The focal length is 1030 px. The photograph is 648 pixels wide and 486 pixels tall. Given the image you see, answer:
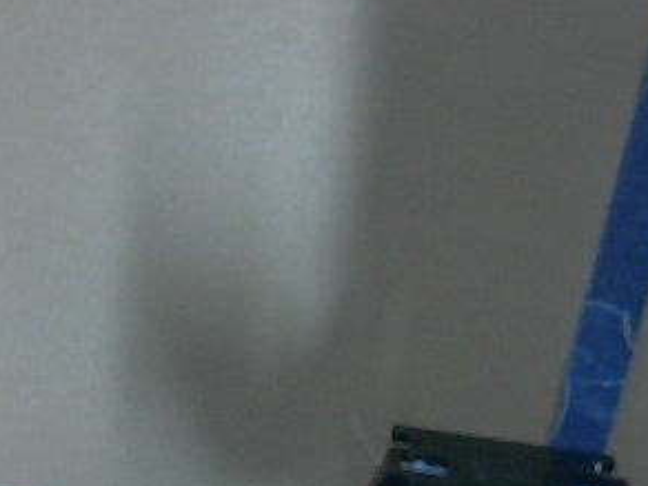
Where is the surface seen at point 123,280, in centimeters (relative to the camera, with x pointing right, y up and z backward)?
(-3.3, -0.6, -17.3)

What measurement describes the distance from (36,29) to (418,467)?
0.09 meters

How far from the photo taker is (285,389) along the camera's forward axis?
17.4cm

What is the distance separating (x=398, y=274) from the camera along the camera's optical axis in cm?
16.8

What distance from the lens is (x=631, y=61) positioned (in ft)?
0.52

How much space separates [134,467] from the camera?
0.18m

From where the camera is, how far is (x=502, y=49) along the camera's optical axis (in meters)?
0.16

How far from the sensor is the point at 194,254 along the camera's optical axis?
0.17 meters

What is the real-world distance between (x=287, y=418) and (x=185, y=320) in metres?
0.02

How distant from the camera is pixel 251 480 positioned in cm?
17.8

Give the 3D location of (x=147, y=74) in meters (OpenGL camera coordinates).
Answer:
(-0.028, 0.026, -0.165)

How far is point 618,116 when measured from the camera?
0.521 feet

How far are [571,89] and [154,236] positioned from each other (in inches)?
2.79

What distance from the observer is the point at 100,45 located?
165mm

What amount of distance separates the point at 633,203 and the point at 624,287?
0.01 metres

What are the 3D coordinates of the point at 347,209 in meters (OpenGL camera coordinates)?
(0.004, 0.005, -0.166)

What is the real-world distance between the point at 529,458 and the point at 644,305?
0.04 metres

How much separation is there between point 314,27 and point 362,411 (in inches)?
2.51
